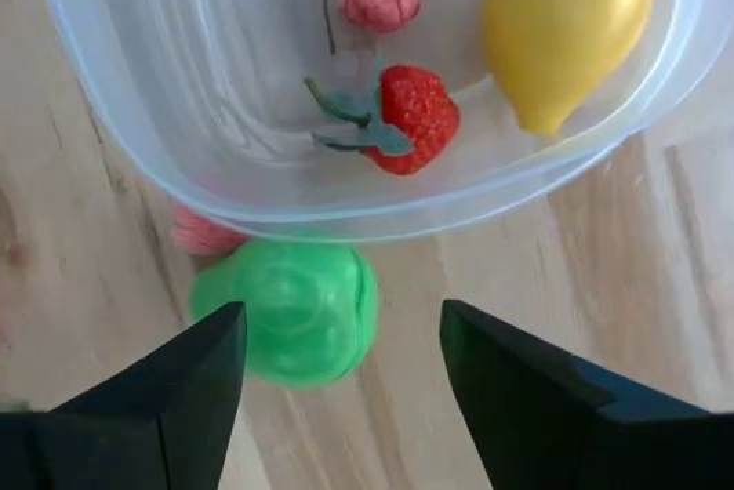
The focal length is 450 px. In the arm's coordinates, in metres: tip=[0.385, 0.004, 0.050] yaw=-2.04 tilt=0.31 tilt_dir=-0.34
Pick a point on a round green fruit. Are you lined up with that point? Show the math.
Round green fruit: at (287, 309)
Spot straight below the gripper: (349, 311)
Gap right in the image: about -0.017 m
Gap up in the image: about 0.002 m
Image right, in the arm's axes = (cos(yaw), sin(yaw)) = (cos(-2.04), sin(-2.04)) = (-0.452, -0.892)
Image up, in the arm's axes = (-sin(yaw), cos(yaw)) = (0.892, -0.452)
Move = gap right * image right + gap up * image up = -0.017 * (-0.452, -0.892) + 0.002 * (0.892, -0.452) = (0.009, 0.014) m
Target = tip + move = (0.385, 0.004) + (0.009, 0.014) = (0.394, 0.018) m
Distance to move = sqrt(0.009^2 + 0.014^2) = 0.017 m
Lined up (within 0.02 m)? 0.017 < 0.02, so yes
